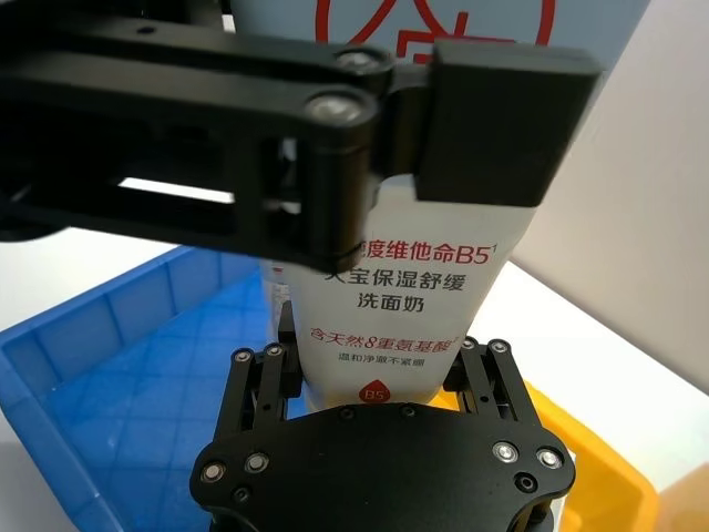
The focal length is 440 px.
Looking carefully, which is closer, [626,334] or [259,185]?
[259,185]

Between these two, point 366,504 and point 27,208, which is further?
point 366,504

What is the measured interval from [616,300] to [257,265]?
0.359 meters

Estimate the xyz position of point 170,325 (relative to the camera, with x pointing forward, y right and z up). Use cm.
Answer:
(36.5, -15.7, -5.1)

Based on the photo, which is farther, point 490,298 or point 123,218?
point 490,298

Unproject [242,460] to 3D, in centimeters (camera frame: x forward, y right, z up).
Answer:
(10.8, -2.9, -4.9)

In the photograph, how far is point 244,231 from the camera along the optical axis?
0.071 meters

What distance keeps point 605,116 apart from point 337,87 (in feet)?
1.278

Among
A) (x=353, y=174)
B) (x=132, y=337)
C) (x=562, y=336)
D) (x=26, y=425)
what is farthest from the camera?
(x=562, y=336)

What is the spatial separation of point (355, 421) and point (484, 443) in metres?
0.034

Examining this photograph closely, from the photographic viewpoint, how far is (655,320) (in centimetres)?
41.8

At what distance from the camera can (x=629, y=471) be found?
266 mm

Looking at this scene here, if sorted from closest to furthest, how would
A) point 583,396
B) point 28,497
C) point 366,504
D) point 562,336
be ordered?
point 366,504 → point 28,497 → point 583,396 → point 562,336

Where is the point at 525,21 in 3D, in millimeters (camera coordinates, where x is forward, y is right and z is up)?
(68, 27, 38)

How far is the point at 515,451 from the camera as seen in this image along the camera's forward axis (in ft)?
0.362

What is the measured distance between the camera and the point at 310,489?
0.333 ft

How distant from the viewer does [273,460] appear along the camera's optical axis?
0.108 meters

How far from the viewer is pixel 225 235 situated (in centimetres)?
7.2

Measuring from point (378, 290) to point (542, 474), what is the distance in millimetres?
60

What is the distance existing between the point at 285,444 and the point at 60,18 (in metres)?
0.099

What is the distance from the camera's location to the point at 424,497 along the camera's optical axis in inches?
3.91

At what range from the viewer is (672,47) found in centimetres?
31.8

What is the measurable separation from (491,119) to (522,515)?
8.8 cm
